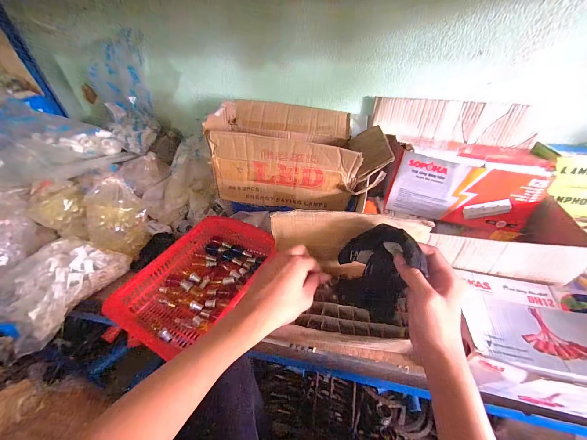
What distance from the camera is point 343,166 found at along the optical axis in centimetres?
48.1

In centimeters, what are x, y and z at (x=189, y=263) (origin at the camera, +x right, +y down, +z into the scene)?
(-22.6, 9.4, 56.8)

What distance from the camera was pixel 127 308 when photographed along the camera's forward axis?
0.473 meters

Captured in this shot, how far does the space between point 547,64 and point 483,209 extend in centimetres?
28.7

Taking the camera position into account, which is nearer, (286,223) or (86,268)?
(286,223)

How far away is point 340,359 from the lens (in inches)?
18.16

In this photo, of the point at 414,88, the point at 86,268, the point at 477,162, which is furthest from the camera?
the point at 414,88

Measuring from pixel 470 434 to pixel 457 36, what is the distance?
626mm

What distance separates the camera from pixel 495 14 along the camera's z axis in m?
0.459

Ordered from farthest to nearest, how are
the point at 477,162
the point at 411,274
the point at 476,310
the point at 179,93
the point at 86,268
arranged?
the point at 179,93 > the point at 86,268 > the point at 477,162 > the point at 476,310 > the point at 411,274

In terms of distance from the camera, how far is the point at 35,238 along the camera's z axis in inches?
24.06

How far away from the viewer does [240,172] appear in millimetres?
512

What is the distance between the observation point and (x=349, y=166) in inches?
18.76

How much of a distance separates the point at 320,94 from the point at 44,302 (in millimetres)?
692

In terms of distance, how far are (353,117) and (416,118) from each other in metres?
0.140

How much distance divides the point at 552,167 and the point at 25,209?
1.030m

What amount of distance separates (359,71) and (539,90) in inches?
13.67

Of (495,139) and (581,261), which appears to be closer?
(581,261)

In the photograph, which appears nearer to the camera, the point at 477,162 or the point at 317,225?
the point at 317,225

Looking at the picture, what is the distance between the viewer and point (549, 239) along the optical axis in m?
0.443

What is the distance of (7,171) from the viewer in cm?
54.2

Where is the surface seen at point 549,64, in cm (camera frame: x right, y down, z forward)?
(47.3, -28.7, 48.4)

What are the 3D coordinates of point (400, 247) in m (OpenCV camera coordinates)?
(0.145, 0.038, 0.358)
